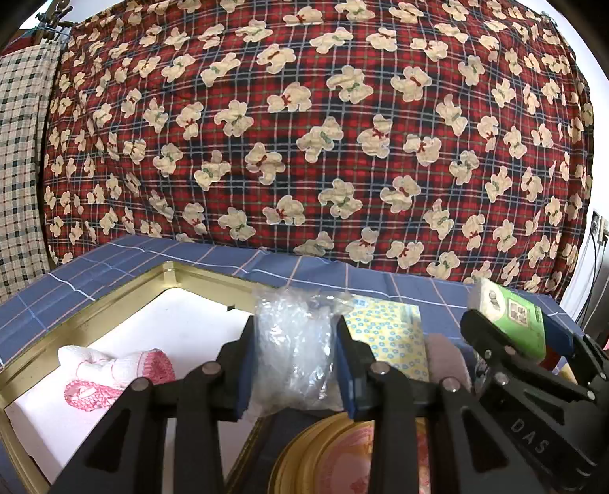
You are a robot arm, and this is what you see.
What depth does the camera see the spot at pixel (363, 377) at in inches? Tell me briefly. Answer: Estimated at 2.8 inches.
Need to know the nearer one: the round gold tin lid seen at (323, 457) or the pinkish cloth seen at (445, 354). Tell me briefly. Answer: The round gold tin lid.
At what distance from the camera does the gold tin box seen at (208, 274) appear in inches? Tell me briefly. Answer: Close to 10.5 inches.
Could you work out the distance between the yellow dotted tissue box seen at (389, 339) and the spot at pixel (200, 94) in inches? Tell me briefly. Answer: Estimated: 19.0 inches.
